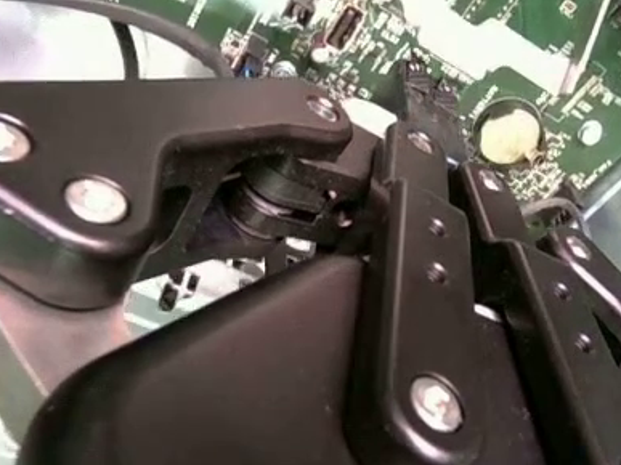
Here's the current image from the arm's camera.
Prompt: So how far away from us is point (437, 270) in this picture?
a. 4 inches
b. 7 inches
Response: a. 4 inches

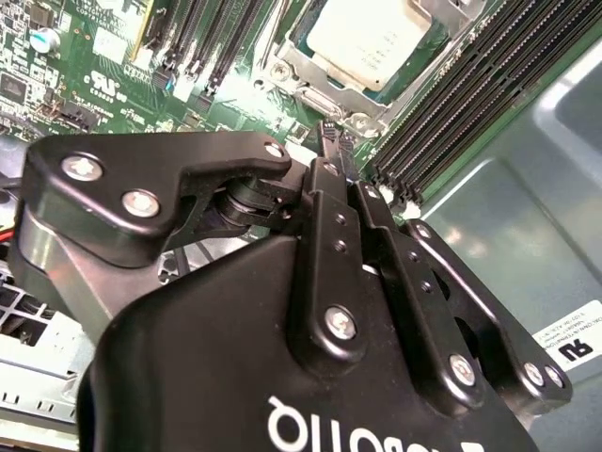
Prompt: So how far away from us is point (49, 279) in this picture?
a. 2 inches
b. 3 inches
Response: b. 3 inches

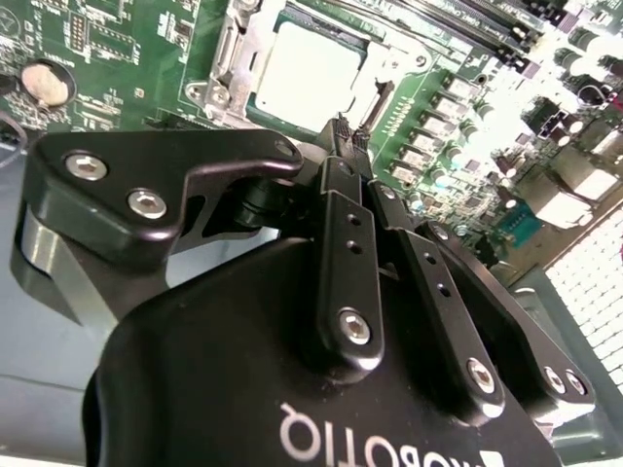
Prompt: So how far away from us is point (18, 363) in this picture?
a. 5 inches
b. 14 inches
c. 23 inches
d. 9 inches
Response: a. 5 inches

